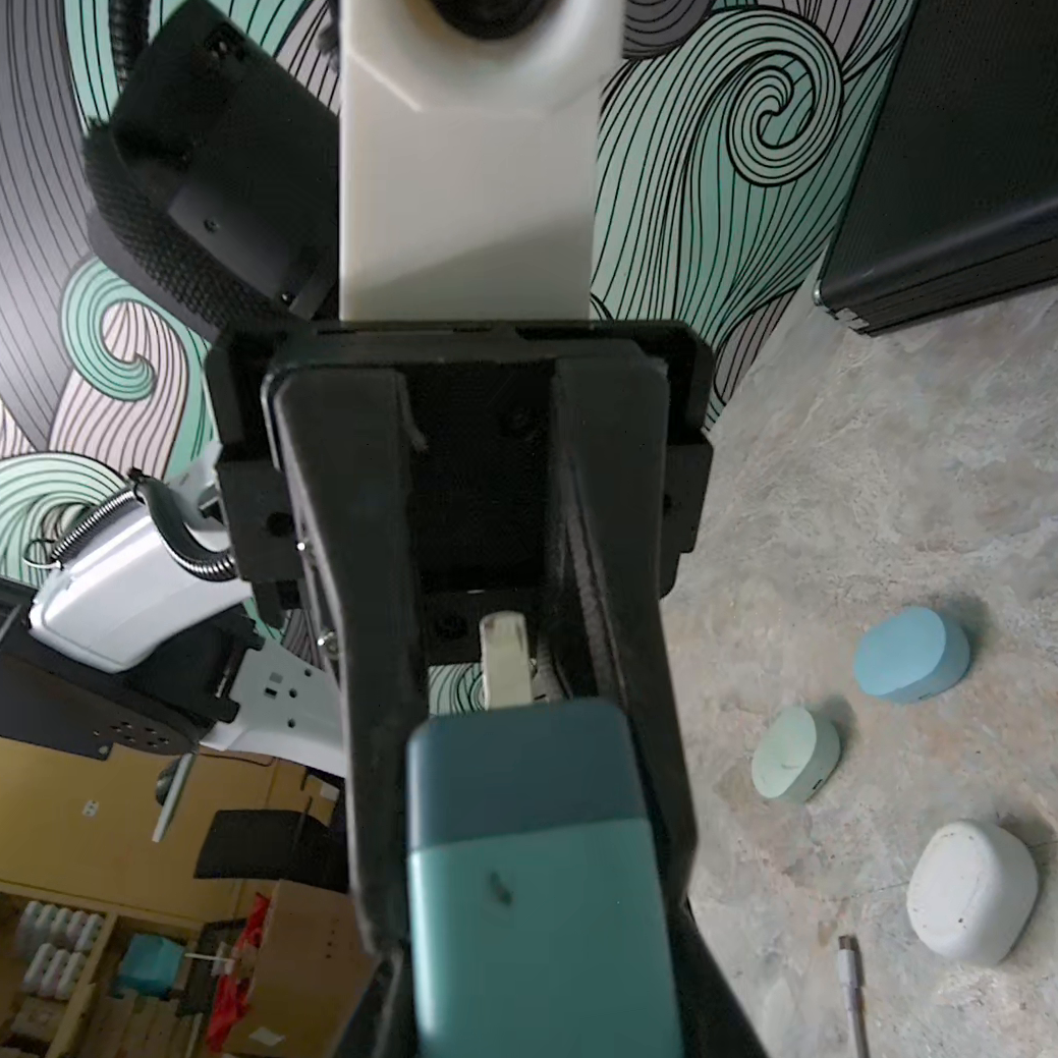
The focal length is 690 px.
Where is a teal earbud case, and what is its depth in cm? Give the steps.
Pixel: (531, 906)
Edges: (411, 949), (667, 934)
Size in the image = √((667 - 411)² + (949 - 934)²) = 256 px
Physical size ≈ 2.6 cm
Distance = focal length · physical size / size in the image = 690 · 2.6 / 256 = 7.0 cm
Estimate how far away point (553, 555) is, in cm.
12.0
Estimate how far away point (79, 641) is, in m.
0.367
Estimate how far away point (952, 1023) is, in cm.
30.8
